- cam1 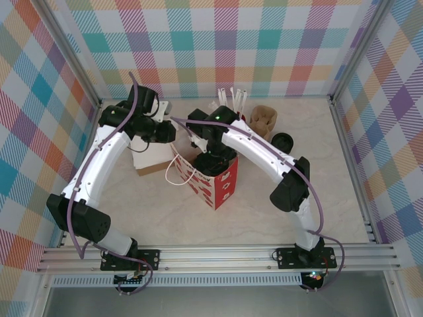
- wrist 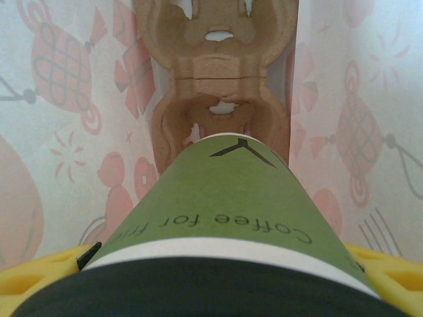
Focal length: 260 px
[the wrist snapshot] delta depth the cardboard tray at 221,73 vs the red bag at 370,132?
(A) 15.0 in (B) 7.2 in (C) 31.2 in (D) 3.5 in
(D)
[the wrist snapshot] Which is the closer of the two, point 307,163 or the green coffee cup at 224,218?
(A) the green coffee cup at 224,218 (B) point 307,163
(A)
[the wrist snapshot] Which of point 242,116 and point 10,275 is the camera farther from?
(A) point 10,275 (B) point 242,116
(B)
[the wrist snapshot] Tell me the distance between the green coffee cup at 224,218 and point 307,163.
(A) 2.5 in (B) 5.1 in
(B)
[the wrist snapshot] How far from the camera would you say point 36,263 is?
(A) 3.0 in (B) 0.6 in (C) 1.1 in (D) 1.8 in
(A)
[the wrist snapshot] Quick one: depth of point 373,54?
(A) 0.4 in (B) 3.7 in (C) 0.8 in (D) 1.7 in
(B)
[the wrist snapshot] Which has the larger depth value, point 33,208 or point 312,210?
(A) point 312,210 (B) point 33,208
(B)
